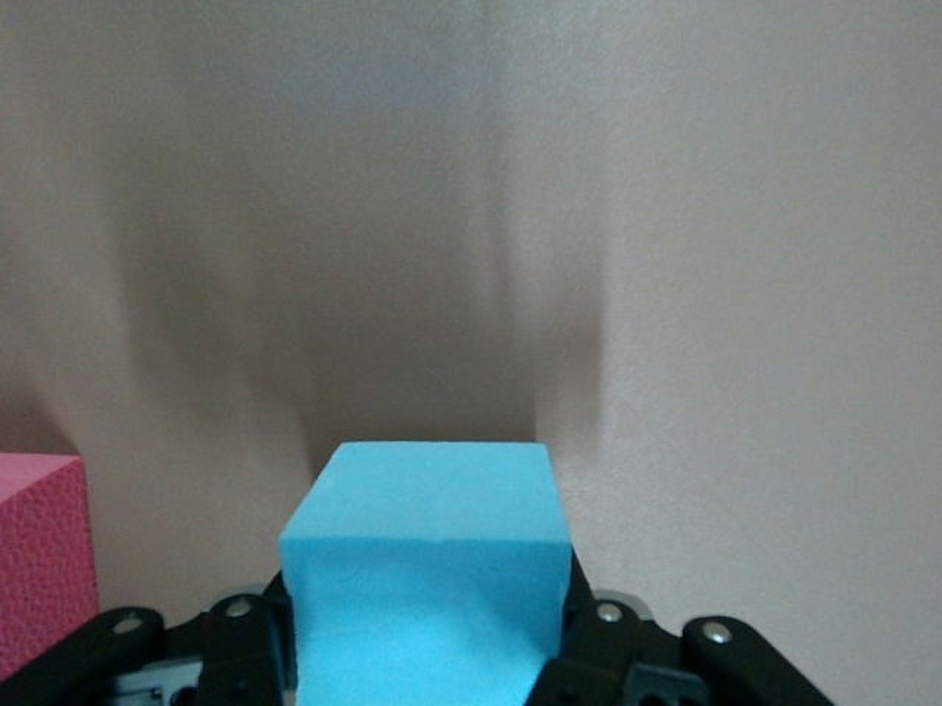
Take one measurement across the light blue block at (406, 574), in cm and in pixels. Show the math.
Actual span ≈ 6.0 cm
Opposite edges: (284, 574), (568, 574)
Span in pixels = 568 − 284 = 284 px
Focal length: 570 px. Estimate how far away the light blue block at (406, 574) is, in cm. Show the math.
Distance = focal length × actual span ÷ span in pixels = 570 × 6.0 ÷ 284 = 12.0 cm
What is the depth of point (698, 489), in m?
0.183
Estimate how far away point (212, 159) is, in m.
0.164
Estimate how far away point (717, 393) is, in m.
0.177
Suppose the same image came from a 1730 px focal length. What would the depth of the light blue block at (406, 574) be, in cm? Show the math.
Distance = focal length × actual span ÷ span in pixels = 1730 × 6.0 ÷ 284 = 36.5 cm
